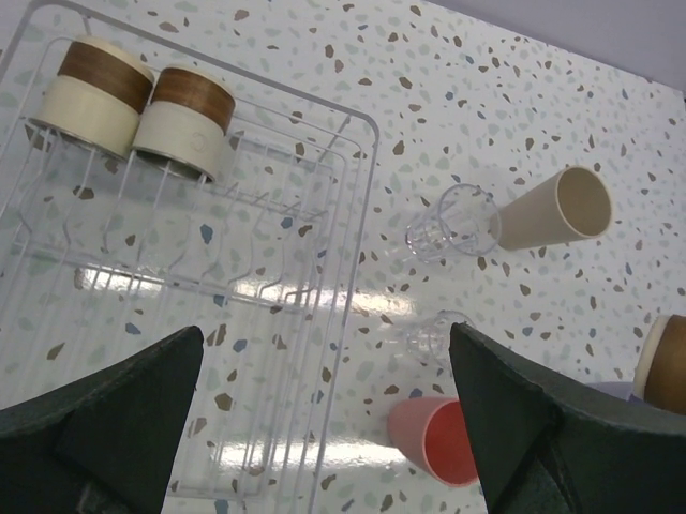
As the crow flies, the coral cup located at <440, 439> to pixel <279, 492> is 0.178 meters.
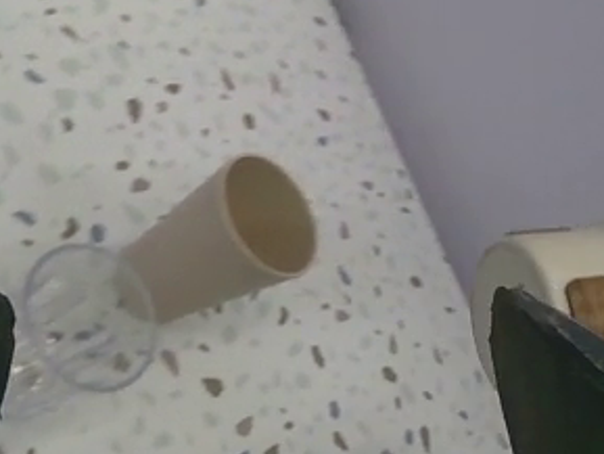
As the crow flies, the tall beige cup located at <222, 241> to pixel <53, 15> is 0.270 meters.
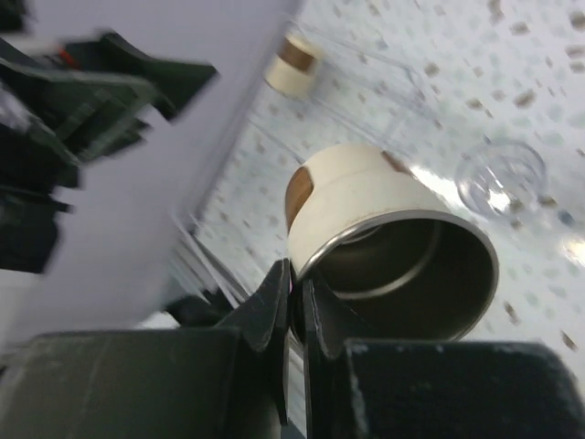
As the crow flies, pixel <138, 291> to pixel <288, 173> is 0.464 meters.
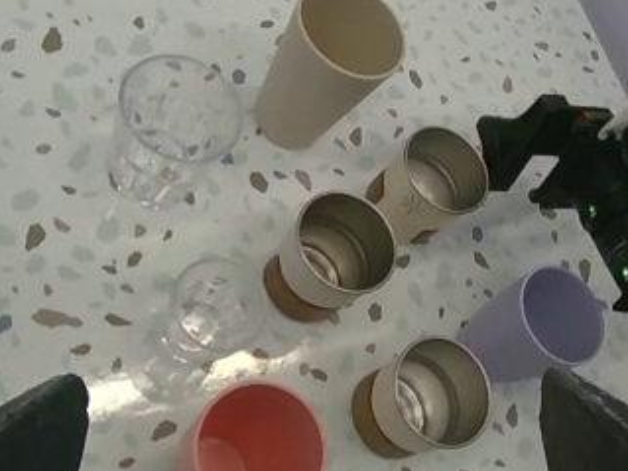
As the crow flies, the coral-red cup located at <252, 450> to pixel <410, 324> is 0.183 meters.
